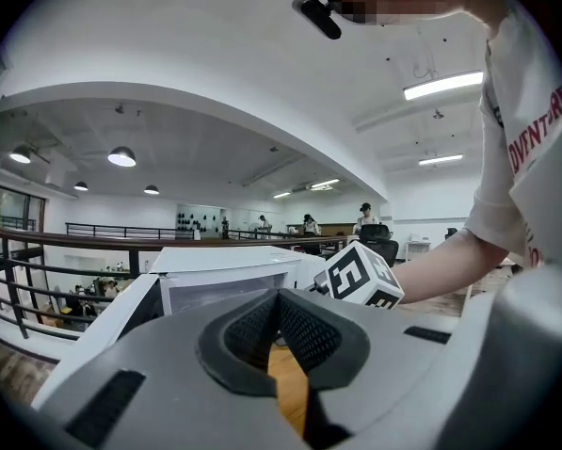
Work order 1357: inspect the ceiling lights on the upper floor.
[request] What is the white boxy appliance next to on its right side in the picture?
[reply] The cube with black-and-white markers
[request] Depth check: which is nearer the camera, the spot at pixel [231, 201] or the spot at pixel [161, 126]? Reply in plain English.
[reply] The spot at pixel [161, 126] sits closer.
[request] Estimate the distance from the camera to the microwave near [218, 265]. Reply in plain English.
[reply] Depth: 0.9 ft.
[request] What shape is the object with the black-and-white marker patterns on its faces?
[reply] It is shaped like a cube.
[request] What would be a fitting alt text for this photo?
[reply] A wide-angle view from a gripper in a bright, white-walled indoor space with railings and people in the background.
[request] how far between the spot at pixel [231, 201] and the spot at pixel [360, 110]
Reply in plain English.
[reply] I'd say 17.1 ft.
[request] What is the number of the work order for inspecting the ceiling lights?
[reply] The work order number is 1357.
